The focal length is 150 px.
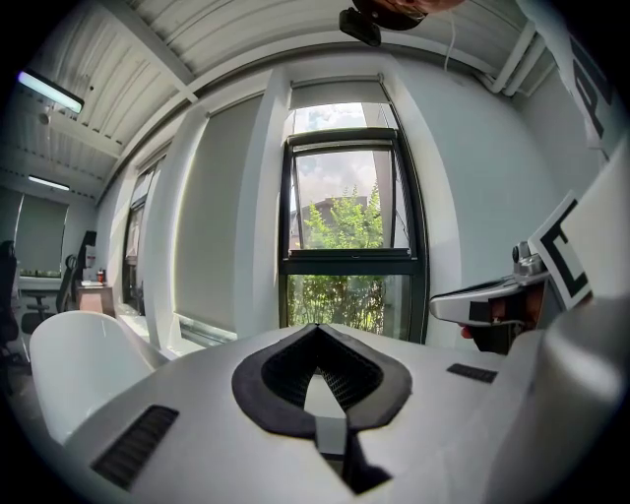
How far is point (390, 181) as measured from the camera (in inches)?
35.12

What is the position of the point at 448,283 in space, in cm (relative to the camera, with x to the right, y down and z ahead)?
(53.9, 12.8, 48.7)

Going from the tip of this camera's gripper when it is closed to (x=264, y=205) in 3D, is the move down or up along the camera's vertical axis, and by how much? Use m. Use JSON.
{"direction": "up", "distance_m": 0.255}

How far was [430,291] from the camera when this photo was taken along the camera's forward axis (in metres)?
0.618

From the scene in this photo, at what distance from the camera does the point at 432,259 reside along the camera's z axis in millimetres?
611

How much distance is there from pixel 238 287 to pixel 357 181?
915 mm

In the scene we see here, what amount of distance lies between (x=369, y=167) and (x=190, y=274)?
1.391 meters

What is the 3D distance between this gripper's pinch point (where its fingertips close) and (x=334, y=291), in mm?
820

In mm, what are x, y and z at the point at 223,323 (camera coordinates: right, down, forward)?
(-533, 415, 733)

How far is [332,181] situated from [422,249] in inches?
26.91

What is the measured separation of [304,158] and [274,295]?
928 millimetres

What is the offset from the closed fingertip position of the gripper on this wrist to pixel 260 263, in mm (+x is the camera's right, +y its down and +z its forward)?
(-233, -6, 469)

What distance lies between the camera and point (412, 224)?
0.698m

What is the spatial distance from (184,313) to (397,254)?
1.413m

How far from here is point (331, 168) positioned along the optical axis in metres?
0.936

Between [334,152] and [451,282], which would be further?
[334,152]

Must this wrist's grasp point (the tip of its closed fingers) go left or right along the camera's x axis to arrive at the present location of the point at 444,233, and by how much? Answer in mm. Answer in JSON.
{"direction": "right", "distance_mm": 532}

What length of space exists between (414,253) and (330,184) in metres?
0.663

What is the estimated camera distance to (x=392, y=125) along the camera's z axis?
0.790 m

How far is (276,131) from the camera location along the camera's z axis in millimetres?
686

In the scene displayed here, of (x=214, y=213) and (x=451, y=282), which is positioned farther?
(x=214, y=213)

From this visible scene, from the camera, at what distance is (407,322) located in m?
0.765

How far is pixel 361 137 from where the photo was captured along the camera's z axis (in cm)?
78.3

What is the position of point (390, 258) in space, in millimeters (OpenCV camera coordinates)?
(377, 35, 716)
